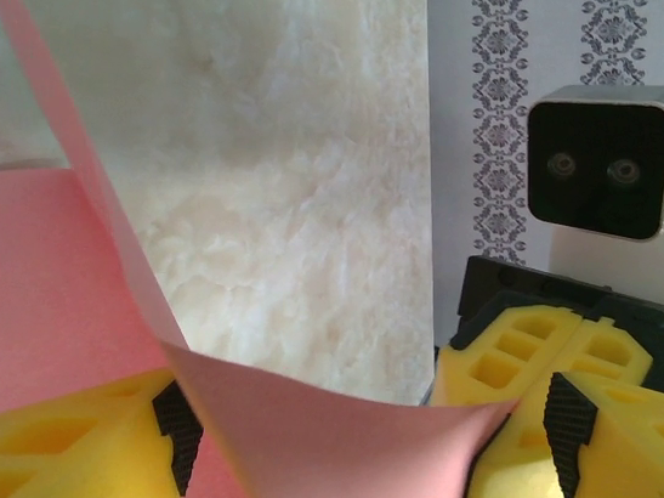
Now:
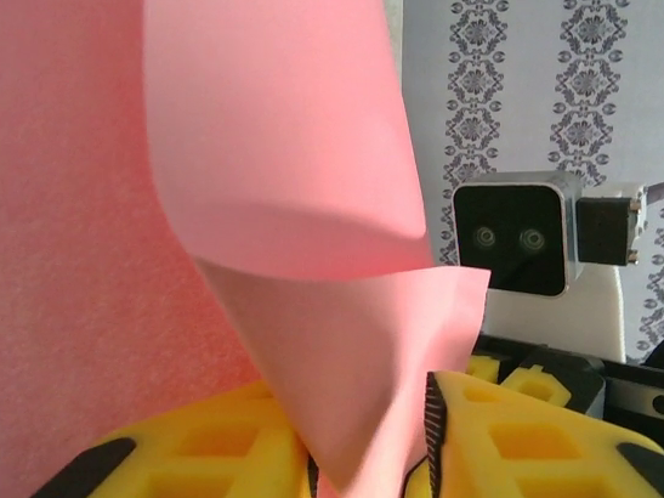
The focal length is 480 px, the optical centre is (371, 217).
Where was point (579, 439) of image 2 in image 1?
on the gripper
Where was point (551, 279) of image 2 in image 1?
moved
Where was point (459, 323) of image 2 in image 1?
moved
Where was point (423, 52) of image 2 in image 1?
[447, 66]
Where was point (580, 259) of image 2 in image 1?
moved
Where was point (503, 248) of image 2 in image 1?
moved
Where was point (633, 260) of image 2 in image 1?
moved
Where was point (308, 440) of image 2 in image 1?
on the gripper
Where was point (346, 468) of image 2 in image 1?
moved
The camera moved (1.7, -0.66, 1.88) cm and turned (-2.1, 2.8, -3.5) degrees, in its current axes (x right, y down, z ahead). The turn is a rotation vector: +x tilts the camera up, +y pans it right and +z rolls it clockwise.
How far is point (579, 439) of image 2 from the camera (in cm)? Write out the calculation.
In image 1: it moves with the camera, so can't triangulate
Estimated depth ≈ 6.5 cm
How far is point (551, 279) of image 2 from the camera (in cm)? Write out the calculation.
In image 1: it moved, so can't triangulate
Estimated depth ≈ 17.2 cm
